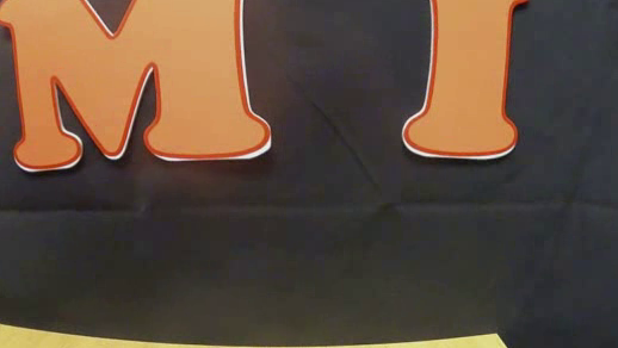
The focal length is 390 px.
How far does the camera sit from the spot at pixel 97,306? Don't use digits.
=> Fifty-four centimetres
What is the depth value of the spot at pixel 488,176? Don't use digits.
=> Forty-seven centimetres
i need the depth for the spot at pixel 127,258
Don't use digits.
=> Forty-nine centimetres
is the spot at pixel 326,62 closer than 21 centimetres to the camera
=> No
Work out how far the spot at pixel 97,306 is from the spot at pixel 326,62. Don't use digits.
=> Fifty-six centimetres
